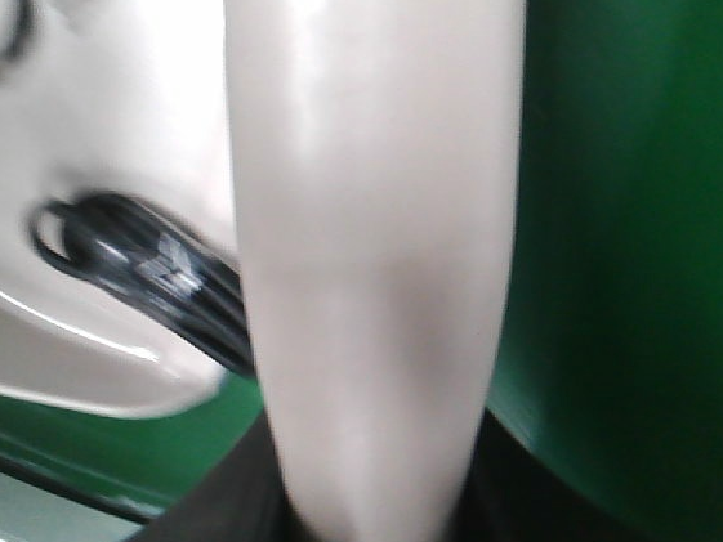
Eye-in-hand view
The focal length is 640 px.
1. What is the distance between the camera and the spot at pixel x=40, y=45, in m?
0.242 m
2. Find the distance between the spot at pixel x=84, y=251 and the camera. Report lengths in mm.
246 mm
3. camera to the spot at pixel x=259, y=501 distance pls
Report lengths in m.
0.076 m
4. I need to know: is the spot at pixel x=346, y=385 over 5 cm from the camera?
Yes
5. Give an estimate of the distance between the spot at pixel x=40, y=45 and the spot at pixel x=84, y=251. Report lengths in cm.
8.0 cm
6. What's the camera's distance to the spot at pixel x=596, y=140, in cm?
24.0 cm
